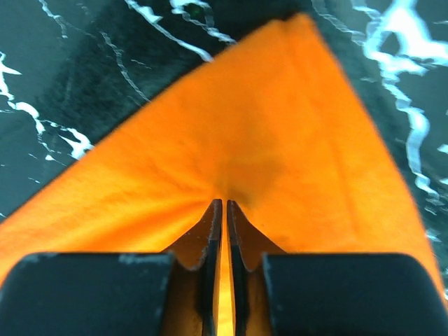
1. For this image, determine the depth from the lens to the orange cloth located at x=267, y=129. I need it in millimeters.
129
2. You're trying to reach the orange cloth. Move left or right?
right
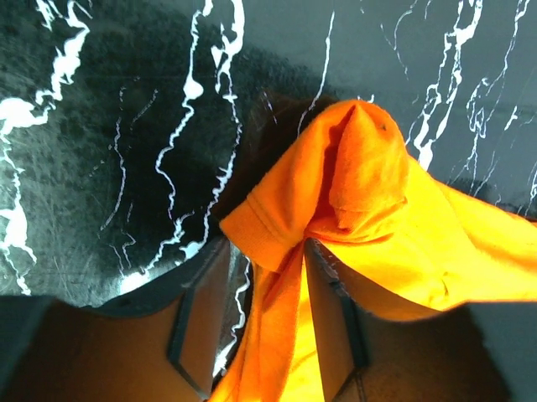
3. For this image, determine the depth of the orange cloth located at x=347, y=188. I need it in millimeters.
131
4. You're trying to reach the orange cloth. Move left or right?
right
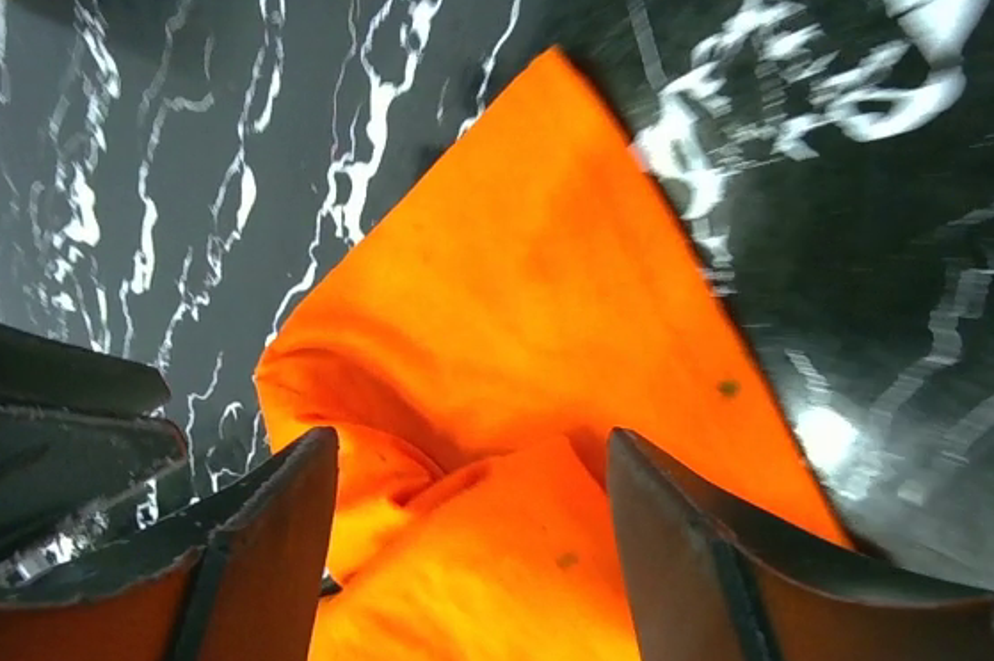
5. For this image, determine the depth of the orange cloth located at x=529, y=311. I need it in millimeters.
216
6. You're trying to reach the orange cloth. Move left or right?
right
